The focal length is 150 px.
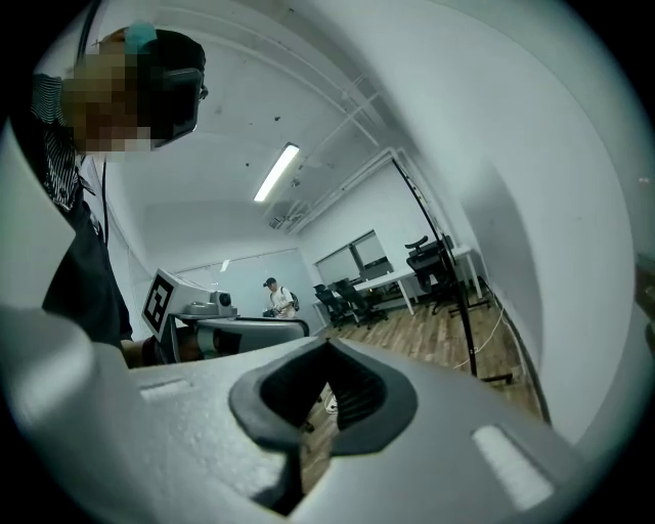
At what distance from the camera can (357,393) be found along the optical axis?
0.244 feet

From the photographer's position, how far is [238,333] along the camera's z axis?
118mm

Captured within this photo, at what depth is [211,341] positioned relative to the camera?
0.12 metres

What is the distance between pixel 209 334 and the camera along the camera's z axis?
115 millimetres

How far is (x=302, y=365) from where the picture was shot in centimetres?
8.1

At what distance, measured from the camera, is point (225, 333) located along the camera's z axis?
11.6 cm

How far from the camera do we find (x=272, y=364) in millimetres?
69
